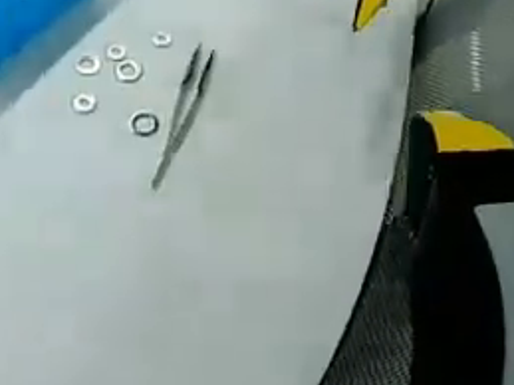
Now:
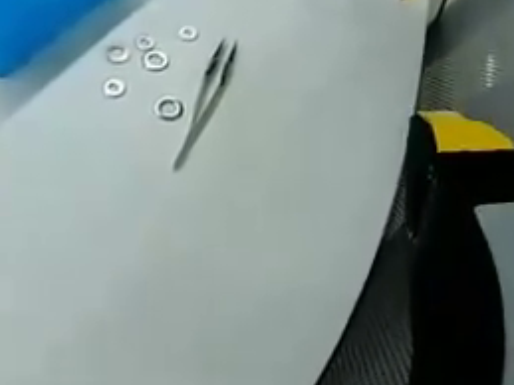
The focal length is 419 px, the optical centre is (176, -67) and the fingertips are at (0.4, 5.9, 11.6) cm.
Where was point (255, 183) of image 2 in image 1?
[234, 199]
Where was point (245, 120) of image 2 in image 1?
[224, 132]
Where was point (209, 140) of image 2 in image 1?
[188, 155]
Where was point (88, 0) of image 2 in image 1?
[55, 8]
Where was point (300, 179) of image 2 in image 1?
[280, 193]
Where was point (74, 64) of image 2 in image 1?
[43, 77]
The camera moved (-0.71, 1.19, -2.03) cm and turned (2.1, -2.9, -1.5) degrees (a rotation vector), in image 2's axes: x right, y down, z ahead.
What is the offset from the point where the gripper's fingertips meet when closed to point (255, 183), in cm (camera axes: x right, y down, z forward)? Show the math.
Same point in image 1: (234, 199)
Lens distortion: too large to triangulate
Depth ≈ 21.9 cm
Right of the camera ≈ 4.8 cm
Down from the camera ≈ 15.2 cm
From the fingertips = (right, down, depth) - fingertips = (4.8, 15.2, 21.9) - (0.4, 5.9, 11.6) = (4.4, 9.3, 10.3) cm
If I closed now, would that point be between the fingertips? no
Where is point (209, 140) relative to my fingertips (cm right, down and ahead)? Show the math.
Same point in image 1: (188, 155)
Lens distortion: too large to triangulate
Depth ≈ 24.6 cm
Right of the camera ≈ 2.1 cm
Down from the camera ≈ 13.3 cm
From the fingertips = (right, down, depth) - fingertips = (2.1, 13.3, 24.6) - (0.4, 5.9, 11.6) = (1.7, 7.4, 13.0) cm
If I closed now, would that point be between the fingertips? no
